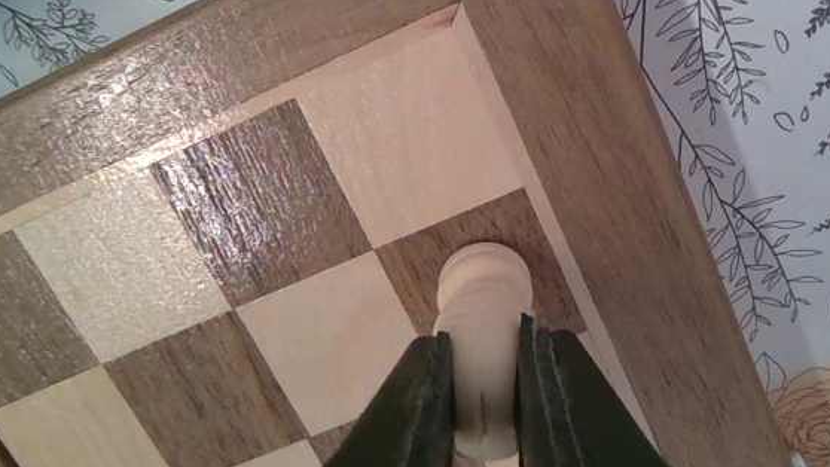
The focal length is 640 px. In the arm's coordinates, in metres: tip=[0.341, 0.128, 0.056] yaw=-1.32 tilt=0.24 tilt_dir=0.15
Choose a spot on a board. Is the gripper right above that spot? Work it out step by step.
Board: pixel (158, 244)
Going straight down, the gripper lands at: (496, 369)
Gap right in the picture ~ -0.062 m
Gap up in the picture ~ 0.012 m
Picture right, in the arm's axes = (cos(yaw), sin(yaw)) = (cos(-1.32), sin(-1.32)) = (0.248, -0.969)
Picture up, in the arm's axes = (-sin(yaw), cos(yaw)) = (0.969, 0.248)
Move = gap right * picture right + gap up * picture up = -0.062 * (0.248, -0.969) + 0.012 * (0.969, 0.248) = (-0.004, 0.063) m
Goal = tip + move = (0.341, 0.128) + (-0.004, 0.063) = (0.337, 0.191) m
Length of the move = sqrt((-0.004)**2 + 0.063**2) = 0.063 m
Lined up (within 0.02 m)? 0.063 >= 0.02, so no
